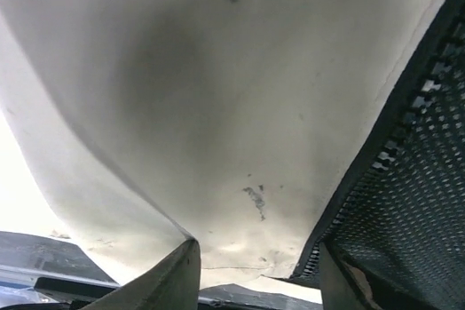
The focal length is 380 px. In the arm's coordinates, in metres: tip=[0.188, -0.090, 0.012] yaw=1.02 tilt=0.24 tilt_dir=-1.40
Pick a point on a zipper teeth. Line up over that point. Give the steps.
Zipper teeth: at (422, 96)
Spot straight below the gripper: (259, 239)
Gap right in the picture ≈ 0.035 m
Gap up in the picture ≈ 0.078 m
Picture right, in the arm's axes = (cos(yaw), sin(yaw)) = (cos(1.02), sin(1.02)) = (0.523, 0.852)
Picture up, in the arm's axes = (-sin(yaw), cos(yaw)) = (-0.852, 0.523)
Move = gap right × picture right + gap up × picture up = 0.035 × (0.523, 0.852) + 0.078 × (-0.852, 0.523) = (-0.048, 0.071) m
Target = tip + move = (0.188, -0.090) + (-0.048, 0.071) = (0.140, -0.019) m
Length of the move = √((-0.048)² + 0.071²) = 0.086 m
Lined up to begin with (within 0.02 m)? 0.086 ≥ 0.02, so no
